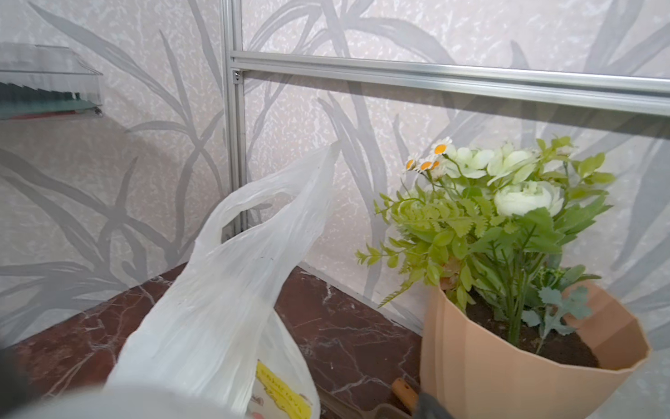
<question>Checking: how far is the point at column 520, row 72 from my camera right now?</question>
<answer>15.4 in</answer>
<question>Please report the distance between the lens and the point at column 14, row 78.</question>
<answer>13.7 in</answer>
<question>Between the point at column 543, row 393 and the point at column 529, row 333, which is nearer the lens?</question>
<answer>the point at column 543, row 393</answer>
